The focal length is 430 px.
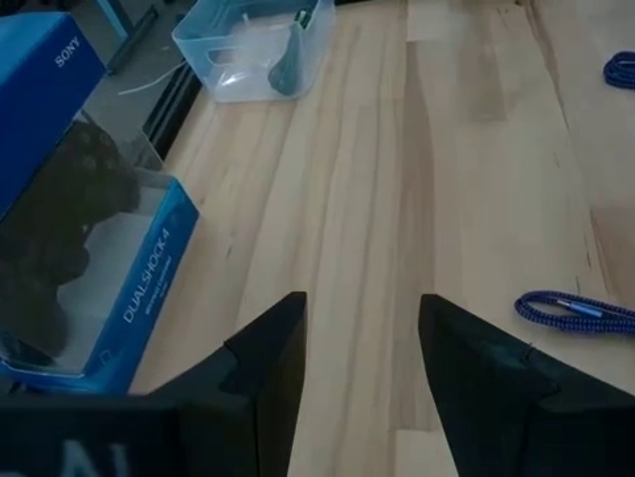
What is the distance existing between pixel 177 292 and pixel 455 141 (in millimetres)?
267

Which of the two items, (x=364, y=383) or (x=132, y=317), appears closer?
(x=364, y=383)

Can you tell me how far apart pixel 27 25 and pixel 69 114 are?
54mm

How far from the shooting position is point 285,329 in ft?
0.270

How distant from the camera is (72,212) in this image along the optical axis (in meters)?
0.271

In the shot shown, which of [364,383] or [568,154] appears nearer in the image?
[364,383]

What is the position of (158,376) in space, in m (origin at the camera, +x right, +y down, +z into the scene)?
(-0.111, 0.097, 0.301)

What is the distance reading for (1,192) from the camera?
8.36 inches

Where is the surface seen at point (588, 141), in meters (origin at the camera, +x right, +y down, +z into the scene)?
(0.222, -0.080, 0.341)

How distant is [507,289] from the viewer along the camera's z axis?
281mm

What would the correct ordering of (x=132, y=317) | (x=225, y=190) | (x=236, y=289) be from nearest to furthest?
1. (x=132, y=317)
2. (x=236, y=289)
3. (x=225, y=190)

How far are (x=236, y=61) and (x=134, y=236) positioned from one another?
0.741 feet

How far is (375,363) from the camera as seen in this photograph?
0.272 metres

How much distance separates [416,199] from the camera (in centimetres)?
34.5

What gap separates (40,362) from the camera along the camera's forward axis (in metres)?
0.258

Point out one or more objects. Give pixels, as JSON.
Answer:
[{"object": "green cable", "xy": [290, 53]}]

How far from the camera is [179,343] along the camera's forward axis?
0.313 metres

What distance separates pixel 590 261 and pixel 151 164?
32.4 cm
